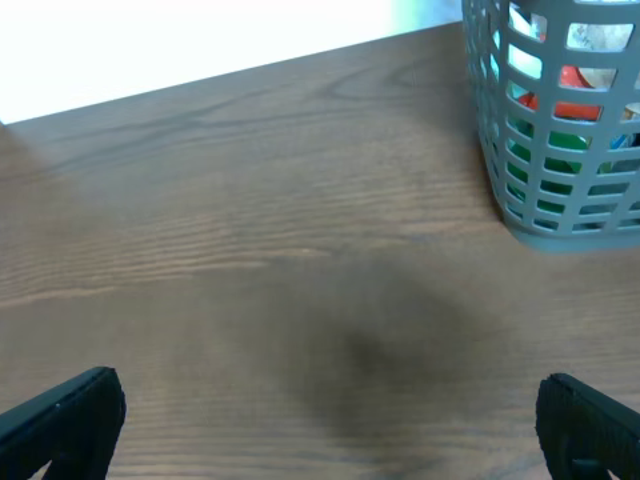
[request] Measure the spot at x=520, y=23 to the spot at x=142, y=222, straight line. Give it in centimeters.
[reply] Straight-line distance, the spot at x=520, y=23 to the spot at x=142, y=222: 42.1 cm.
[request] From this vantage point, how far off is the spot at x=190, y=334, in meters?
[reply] In camera coordinates, the spot at x=190, y=334 has a depth of 0.394 m.
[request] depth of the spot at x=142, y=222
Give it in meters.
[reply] In camera coordinates, the spot at x=142, y=222 has a depth of 0.493 m.
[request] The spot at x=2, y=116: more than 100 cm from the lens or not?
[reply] no
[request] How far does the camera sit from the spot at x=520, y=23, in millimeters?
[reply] Measured from the camera, the spot at x=520, y=23 is 213 mm away.
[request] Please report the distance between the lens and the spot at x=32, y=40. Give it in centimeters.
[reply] Looking through the camera, the spot at x=32, y=40 is about 59.9 cm away.
